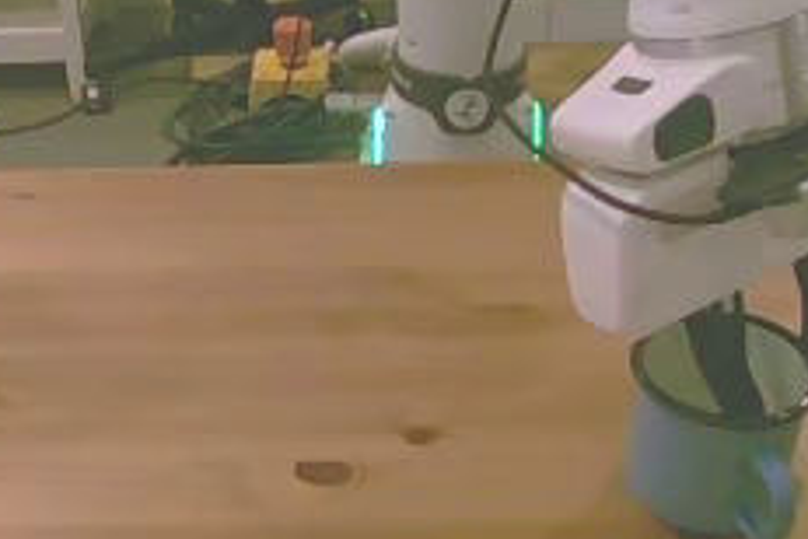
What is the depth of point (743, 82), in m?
0.587
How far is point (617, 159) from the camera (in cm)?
59.1
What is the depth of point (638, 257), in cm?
61.2
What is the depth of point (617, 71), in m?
0.632
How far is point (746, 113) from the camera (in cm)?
59.2
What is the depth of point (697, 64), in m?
0.595
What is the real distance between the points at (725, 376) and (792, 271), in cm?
6.2
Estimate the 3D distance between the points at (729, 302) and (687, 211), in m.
0.058
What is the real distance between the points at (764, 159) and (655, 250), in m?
0.070
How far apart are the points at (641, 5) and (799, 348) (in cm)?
20.7
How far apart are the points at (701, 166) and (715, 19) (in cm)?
6.3
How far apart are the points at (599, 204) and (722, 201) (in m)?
0.065
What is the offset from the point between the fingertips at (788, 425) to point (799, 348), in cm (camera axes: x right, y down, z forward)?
0.5, -3.9, -0.1
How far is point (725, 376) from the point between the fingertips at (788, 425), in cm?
5.5
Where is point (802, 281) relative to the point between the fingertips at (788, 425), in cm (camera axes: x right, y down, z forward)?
-0.2, -7.3, -2.3
